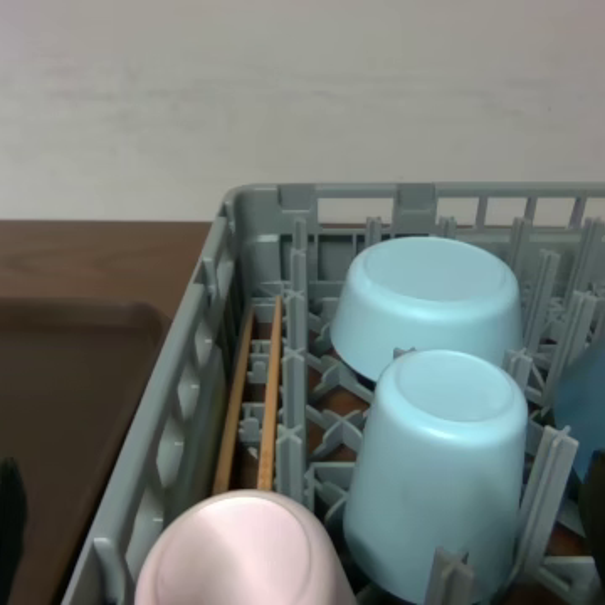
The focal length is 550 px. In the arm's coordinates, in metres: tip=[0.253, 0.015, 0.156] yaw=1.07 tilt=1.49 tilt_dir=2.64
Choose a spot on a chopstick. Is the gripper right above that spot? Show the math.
Chopstick: pixel (226, 464)
Spot straight below the gripper: below the picture
Gap right in the picture ≈ -0.049 m
Gap up in the picture ≈ 0.149 m
Picture right, in the arm's axes = (cos(yaw), sin(yaw)) = (cos(1.07), sin(1.07)) = (0.480, 0.877)
Picture up, in the arm's axes = (-sin(yaw), cos(yaw)) = (-0.877, 0.480)
Move = gap right × picture right + gap up × picture up = -0.049 × (0.480, 0.877) + 0.149 × (-0.877, 0.480) = (-0.154, 0.029) m
New position = tip + move = (0.253, 0.015) + (-0.154, 0.029) = (0.099, 0.044) m
Length of the move = √((-0.154)² + 0.029²) = 0.157 m
Lined up (within 0.02 m)? 0.157 ≥ 0.02, so no
